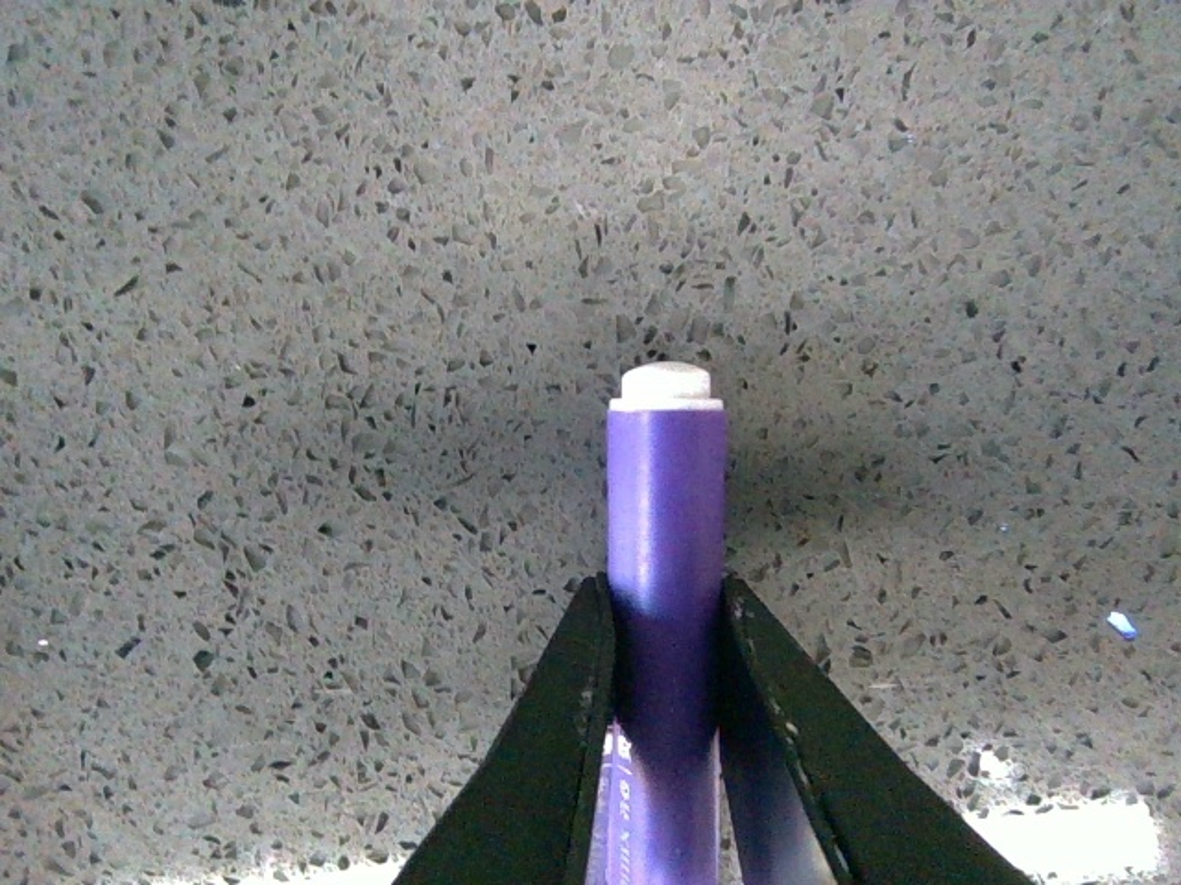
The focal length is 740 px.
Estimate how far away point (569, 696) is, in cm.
7.5
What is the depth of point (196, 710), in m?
0.11
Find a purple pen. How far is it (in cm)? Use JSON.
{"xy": [667, 424], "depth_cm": 8.8}
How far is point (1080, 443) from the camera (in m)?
0.11
